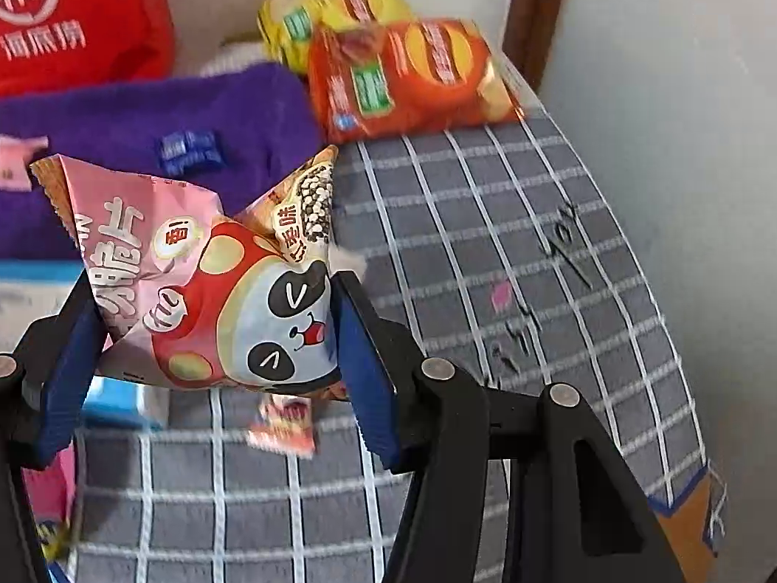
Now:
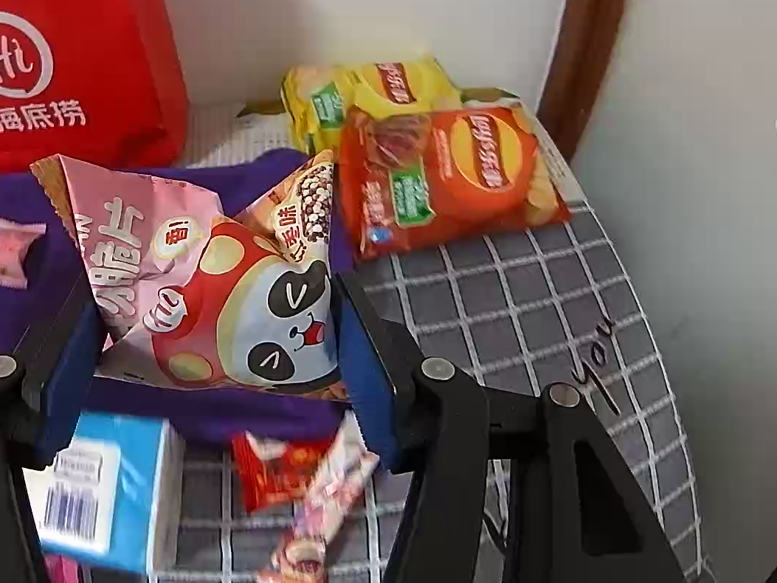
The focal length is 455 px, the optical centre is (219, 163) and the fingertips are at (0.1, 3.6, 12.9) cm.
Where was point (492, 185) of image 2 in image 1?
[446, 81]
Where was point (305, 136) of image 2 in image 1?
[278, 50]
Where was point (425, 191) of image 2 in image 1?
[384, 84]
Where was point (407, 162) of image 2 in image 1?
[366, 60]
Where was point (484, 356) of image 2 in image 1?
[451, 227]
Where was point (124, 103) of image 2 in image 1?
[119, 25]
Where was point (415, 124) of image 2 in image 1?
[372, 29]
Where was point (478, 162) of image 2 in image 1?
[431, 61]
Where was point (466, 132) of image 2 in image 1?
[420, 37]
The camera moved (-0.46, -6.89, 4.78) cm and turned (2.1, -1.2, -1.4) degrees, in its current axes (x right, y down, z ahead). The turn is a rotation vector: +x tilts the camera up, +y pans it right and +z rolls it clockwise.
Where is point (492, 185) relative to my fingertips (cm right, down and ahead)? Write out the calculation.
Match in image 1: (446, 81)
Lens distortion: too large to triangulate
Depth ≈ 30.0 cm
Right of the camera ≈ 20.7 cm
Down from the camera ≈ 1.7 cm
From the fingertips = (right, down, depth) − fingertips = (20.7, 1.7, 30.0) − (0.1, 3.6, 12.9) = (20.6, -1.9, 17.1) cm
If I closed now, would that point be between the fingertips? no
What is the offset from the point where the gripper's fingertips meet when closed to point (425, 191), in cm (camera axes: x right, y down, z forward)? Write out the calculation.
Match in image 1: (384, 84)
Lens distortion: too large to triangulate
Depth ≈ 30.8 cm
Right of the camera ≈ 15.0 cm
Down from the camera ≈ 2.1 cm
From the fingertips = (right, down, depth) − fingertips = (15.0, 2.1, 30.8) − (0.1, 3.6, 12.9) = (14.9, -1.5, 17.9) cm
If I closed now, would that point be between the fingertips? no
